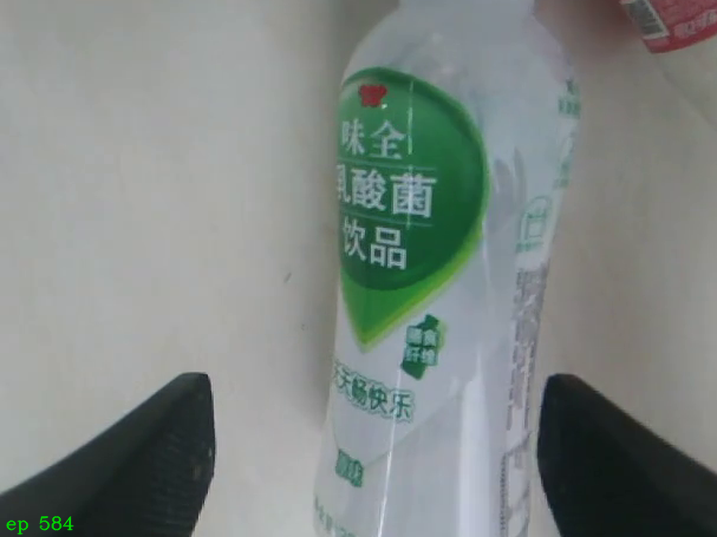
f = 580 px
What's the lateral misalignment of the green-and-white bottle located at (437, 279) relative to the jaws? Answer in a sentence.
The TCP must translate sideways to align with the green-and-white bottle located at (437, 279), by 1.5 cm to the right.

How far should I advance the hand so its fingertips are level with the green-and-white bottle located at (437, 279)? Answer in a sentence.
In the pointing direction, the distance still to close between the jaws and the green-and-white bottle located at (437, 279) is 2.4 cm.

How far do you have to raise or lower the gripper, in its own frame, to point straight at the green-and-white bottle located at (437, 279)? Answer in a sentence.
In the end effector frame, the vertical misalignment between the approach axis and the green-and-white bottle located at (437, 279) is 1.9 cm up.

